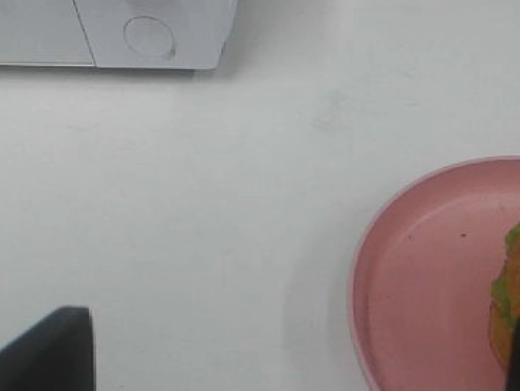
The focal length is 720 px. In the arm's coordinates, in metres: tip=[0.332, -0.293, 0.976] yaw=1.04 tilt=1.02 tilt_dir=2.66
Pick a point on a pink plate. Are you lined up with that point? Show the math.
Pink plate: pixel (423, 272)
Going straight down, the gripper lands: below the image
Error right in the image: about 0.052 m
Error up in the image: about 0.158 m
Image right, in the arm's axes = (cos(yaw), sin(yaw)) = (cos(1.04), sin(1.04)) = (0.506, 0.862)
Image up, in the arm's axes = (-sin(yaw), cos(yaw)) = (-0.862, 0.506)
Move = error right * image right + error up * image up = 0.052 * (0.506, 0.862) + 0.158 * (-0.862, 0.506) = (-0.110, 0.125) m
New position = tip + move = (0.332, -0.293) + (-0.110, 0.125) = (0.222, -0.168) m
Distance to move = sqrt((-0.110)^2 + 0.125^2) = 0.167 m
Lined up (within 0.02 m)? 0.167 >= 0.02, so no
